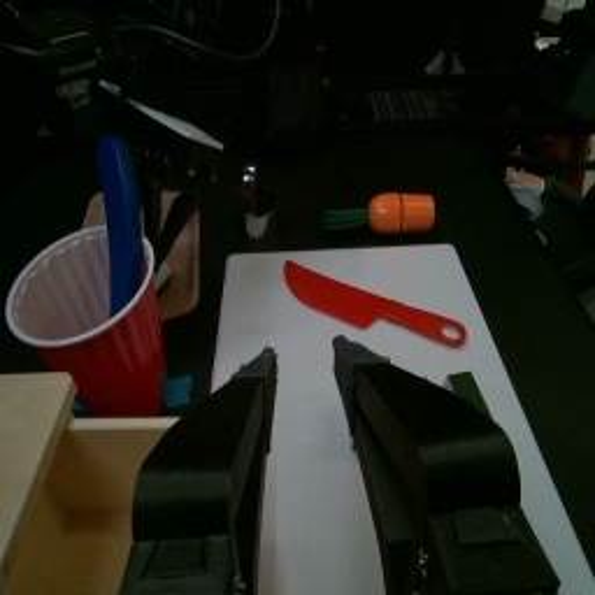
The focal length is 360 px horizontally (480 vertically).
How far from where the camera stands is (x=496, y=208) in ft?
1.425

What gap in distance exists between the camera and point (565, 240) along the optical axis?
61.7 cm

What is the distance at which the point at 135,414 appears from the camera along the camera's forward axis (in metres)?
0.269

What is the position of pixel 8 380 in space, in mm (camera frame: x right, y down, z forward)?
(-162, 32, 198)

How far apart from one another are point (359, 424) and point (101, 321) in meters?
0.248

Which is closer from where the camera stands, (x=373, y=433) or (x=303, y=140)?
(x=373, y=433)

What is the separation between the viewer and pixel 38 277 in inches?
9.93

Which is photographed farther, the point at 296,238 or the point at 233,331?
the point at 296,238

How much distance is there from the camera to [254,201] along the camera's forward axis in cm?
38.9

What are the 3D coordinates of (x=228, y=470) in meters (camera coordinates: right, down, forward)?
(-0.014, 0.025, 0.071)

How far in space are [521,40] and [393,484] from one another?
77.9 cm

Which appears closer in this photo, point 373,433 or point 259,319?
point 373,433

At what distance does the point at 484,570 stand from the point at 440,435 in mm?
19

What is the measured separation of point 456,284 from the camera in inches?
14.29

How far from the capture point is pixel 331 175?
48.3 cm

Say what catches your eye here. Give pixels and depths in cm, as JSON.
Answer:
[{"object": "blue knife", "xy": [117, 221], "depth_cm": 25.1}, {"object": "orange toy", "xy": [400, 212], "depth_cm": 39.3}]

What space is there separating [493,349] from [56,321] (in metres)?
0.357

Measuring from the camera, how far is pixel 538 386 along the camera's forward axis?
297 millimetres
